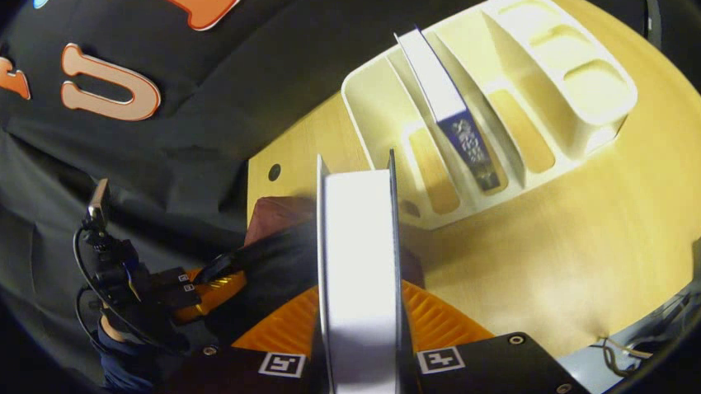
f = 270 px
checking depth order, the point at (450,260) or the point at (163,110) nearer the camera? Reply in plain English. The point at (450,260), by the look of it.
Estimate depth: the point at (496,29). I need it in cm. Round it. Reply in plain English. Maybe 25 centimetres.
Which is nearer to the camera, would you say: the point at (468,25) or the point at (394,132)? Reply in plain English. The point at (468,25), it seems.
